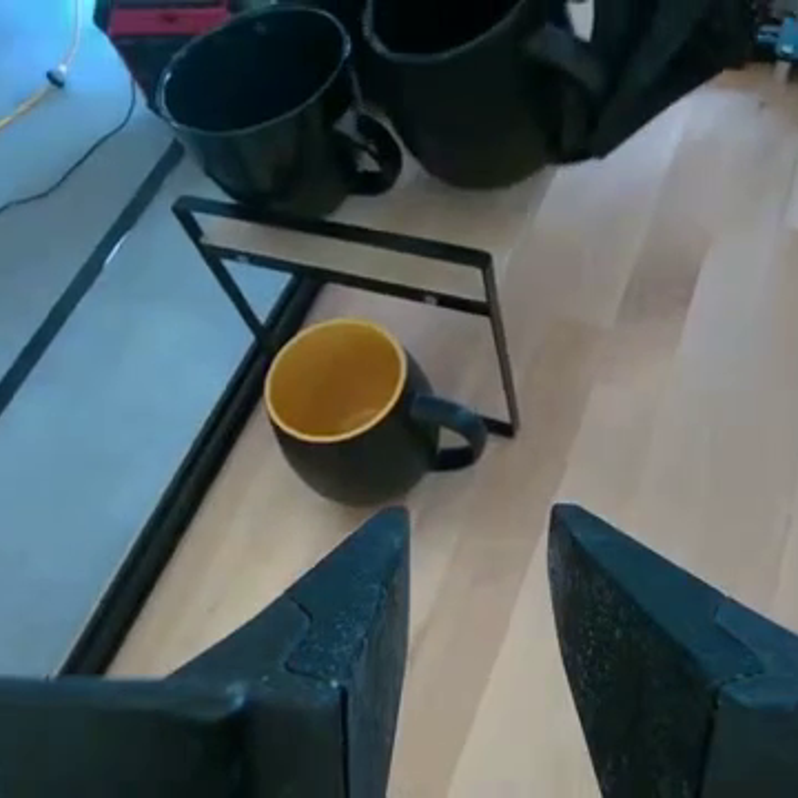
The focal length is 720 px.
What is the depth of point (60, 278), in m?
1.904
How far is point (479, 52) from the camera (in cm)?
31.3
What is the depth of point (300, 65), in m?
0.406
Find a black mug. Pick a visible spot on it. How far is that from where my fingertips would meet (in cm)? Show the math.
Where the fingertips would meet: pixel (476, 531), depth ≈ 11.0 cm
Black mug: pixel (258, 96), depth ≈ 41.7 cm
Ahead = object depth - fingertip depth = 41.7 - 11.0 = 30.7 cm
Right of the fingertips ≈ -9.9 cm
Down from the fingertips ≈ -20.0 cm
Total distance = sqrt(ahead^2 + right^2 + down^2) = sqrt(30.7^2 + (-9.9)^2 + (-20.0)^2) = 38.0 cm
